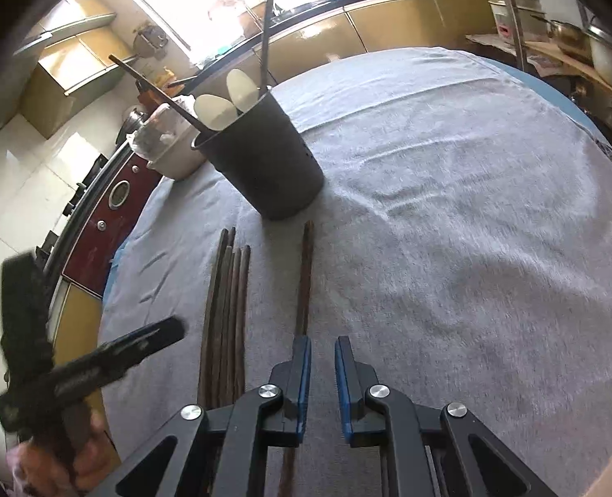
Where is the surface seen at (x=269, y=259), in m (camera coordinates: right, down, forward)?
(-0.031, 0.009, 0.214)

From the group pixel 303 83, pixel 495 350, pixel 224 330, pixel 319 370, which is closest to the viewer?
pixel 495 350

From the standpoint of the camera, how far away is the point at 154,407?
0.634 ft

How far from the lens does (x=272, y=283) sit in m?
0.20

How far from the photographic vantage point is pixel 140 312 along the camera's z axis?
0.30m

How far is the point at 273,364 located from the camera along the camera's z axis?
0.16 metres

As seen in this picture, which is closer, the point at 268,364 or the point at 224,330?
the point at 268,364

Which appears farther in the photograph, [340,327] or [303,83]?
[303,83]

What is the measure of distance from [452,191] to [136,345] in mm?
238

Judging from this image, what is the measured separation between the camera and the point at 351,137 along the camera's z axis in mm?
258

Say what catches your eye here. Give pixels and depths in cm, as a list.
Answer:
- holder (265,167): 18.9 cm

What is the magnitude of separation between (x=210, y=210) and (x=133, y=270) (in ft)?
0.72

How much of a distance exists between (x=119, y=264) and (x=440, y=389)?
1.990 feet

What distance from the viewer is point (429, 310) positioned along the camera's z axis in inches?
5.03

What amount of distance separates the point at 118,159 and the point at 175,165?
384mm

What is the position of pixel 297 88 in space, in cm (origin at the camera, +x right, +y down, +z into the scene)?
(-2.2, -35.5, 47.6)

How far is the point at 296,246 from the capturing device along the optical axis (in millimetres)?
206

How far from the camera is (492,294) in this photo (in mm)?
112
